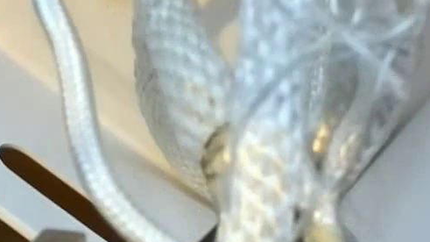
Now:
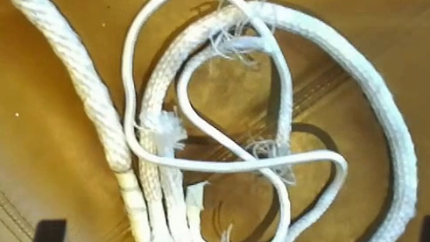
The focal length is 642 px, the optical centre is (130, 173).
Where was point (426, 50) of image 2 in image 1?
out of view
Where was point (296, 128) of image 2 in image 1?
out of view
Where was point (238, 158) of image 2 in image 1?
out of view
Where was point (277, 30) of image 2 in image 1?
out of view
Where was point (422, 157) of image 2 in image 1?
out of view
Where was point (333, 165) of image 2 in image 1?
out of view
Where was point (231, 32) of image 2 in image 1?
out of view
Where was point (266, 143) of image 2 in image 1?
out of view
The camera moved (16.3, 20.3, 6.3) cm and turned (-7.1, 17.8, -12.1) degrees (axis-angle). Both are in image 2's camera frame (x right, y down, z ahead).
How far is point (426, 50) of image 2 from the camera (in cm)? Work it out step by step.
Same point in image 1: out of view, so can't triangulate
Estimated depth ~ 42.6 cm
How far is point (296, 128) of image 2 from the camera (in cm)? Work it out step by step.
Same point in image 1: out of view, so can't triangulate
Estimated depth ~ 44.8 cm
